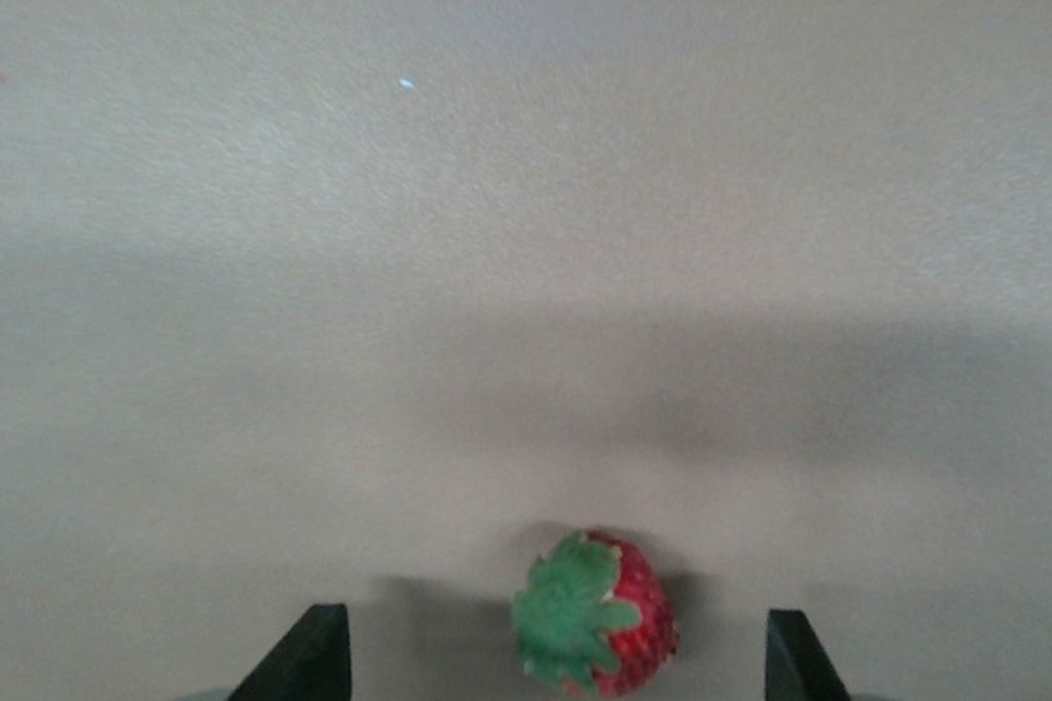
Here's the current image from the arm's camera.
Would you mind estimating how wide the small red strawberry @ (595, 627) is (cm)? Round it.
~3 cm.

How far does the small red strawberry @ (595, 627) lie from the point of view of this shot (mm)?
~148 mm.

